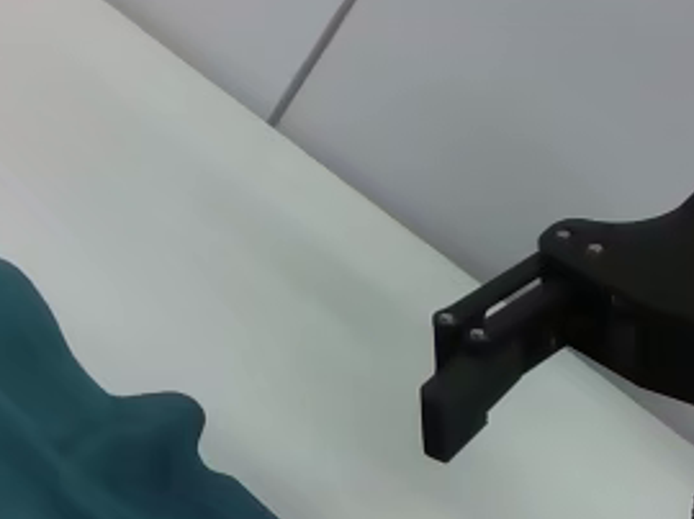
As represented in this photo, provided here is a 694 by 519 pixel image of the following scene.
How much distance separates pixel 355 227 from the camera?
816 millimetres

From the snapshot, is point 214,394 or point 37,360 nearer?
point 37,360

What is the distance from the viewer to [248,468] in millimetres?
556

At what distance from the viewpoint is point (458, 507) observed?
624 millimetres

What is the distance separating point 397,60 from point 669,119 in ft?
0.48

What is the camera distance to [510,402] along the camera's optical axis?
2.433ft

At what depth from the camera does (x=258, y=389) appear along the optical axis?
2.001 ft

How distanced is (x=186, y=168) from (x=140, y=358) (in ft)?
0.63

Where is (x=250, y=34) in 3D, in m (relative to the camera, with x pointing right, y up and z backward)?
(-0.053, 0.122, -0.865)

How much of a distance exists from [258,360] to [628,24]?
0.963 ft

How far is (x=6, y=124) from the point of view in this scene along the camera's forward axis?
2.214 ft

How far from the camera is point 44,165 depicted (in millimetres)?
665

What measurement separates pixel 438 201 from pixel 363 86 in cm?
7.4

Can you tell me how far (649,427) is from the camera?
81.7cm

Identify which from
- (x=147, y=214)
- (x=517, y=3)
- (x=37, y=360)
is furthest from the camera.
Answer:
(x=517, y=3)

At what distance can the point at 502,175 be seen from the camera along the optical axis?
0.85 meters

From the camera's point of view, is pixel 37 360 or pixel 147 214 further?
pixel 147 214

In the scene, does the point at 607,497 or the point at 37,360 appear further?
the point at 607,497

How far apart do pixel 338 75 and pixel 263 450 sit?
0.33 meters

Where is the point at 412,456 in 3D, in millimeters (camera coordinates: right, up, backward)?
(27, -80, -636)

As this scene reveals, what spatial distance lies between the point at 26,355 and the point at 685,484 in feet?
1.30

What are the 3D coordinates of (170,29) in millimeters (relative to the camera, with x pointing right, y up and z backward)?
(-98, 127, -877)

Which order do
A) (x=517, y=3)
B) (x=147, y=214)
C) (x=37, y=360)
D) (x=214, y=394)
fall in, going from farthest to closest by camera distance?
(x=517, y=3) → (x=147, y=214) → (x=214, y=394) → (x=37, y=360)
